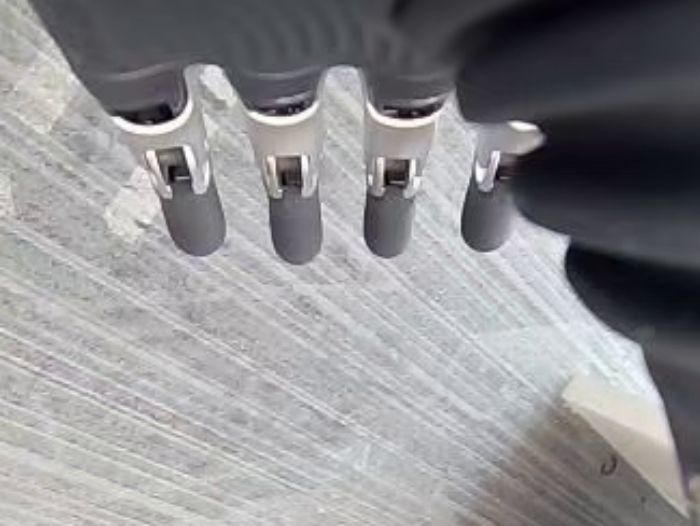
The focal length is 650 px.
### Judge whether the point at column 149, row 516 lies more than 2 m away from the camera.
nope

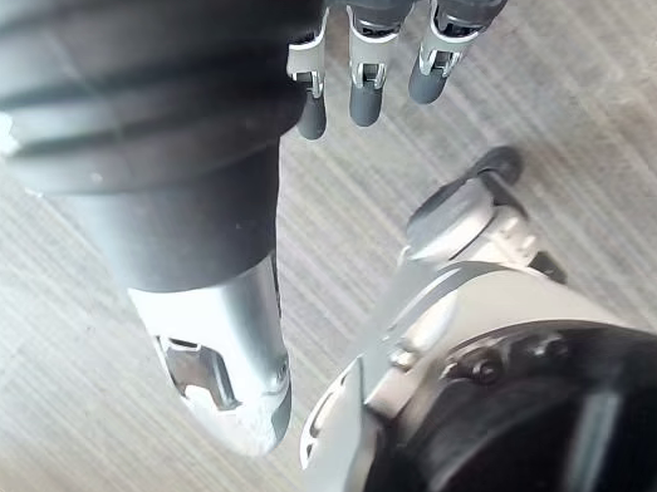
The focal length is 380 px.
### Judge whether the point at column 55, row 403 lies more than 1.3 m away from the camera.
nope

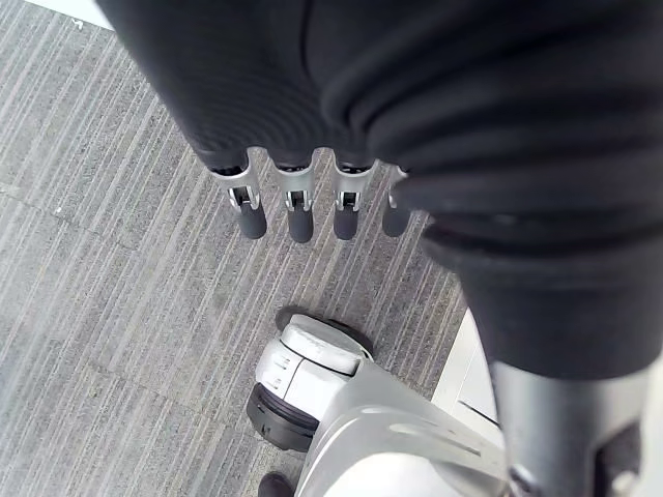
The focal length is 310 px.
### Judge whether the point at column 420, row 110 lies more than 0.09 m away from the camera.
nope

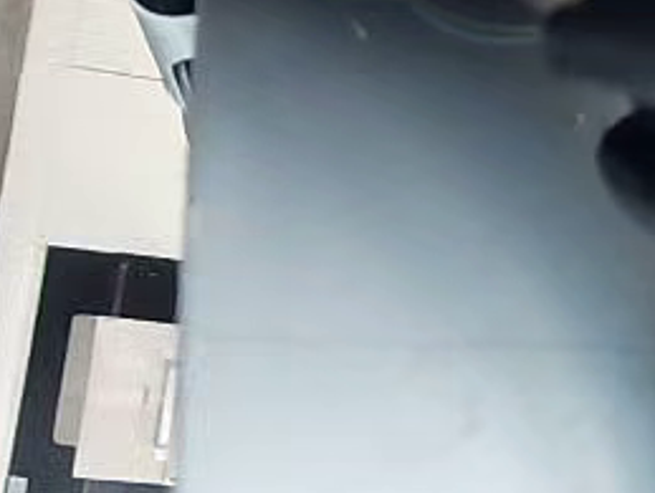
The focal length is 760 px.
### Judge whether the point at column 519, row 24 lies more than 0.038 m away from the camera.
yep

